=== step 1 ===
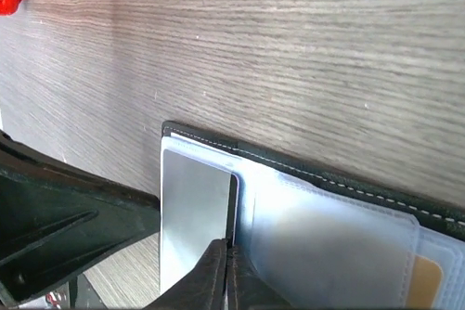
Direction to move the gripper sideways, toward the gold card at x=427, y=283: right.
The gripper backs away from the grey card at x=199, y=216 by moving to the right.
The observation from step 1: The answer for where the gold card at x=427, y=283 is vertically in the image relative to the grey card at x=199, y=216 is down.
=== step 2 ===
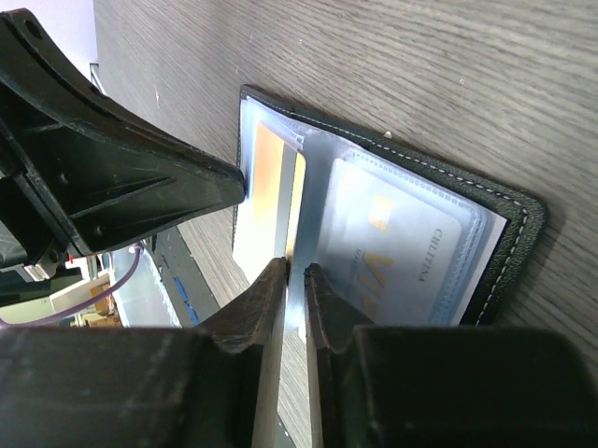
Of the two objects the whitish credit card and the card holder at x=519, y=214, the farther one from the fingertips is the card holder.
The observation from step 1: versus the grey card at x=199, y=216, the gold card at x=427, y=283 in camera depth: closer
